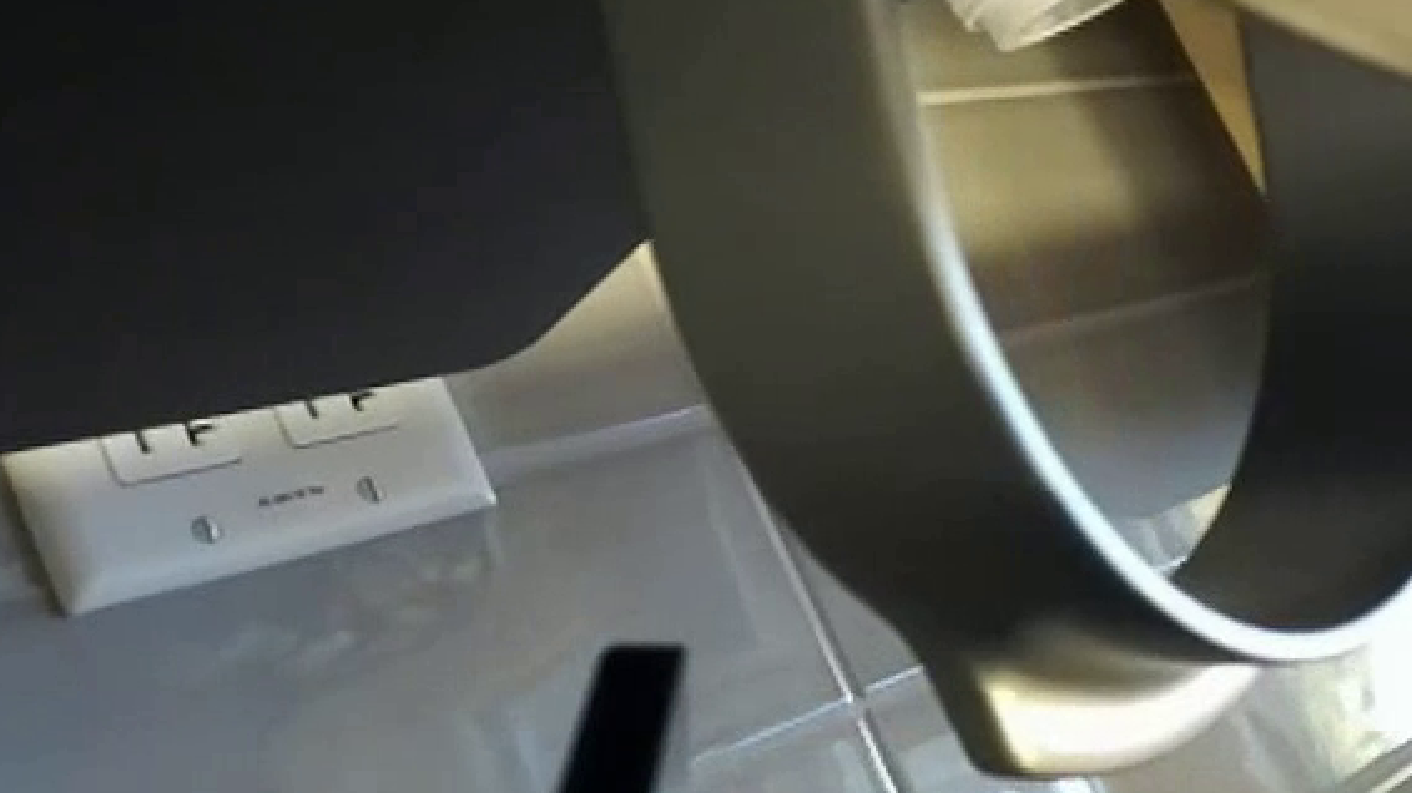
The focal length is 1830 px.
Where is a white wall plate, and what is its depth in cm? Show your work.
Pixel: (188, 502)
Opposite edges: (32, 537), (465, 427)
Apparent size = sqrt((465 - 32)**2 + (537 - 427)**2) = 447 px
Real size ~ 11.5 cm
Distance from the camera = focal length * real size / apparent size = 1830 * 11.5 / 447 = 47.1 cm
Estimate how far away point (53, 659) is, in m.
0.408
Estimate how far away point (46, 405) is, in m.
0.287
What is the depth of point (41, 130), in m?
0.211
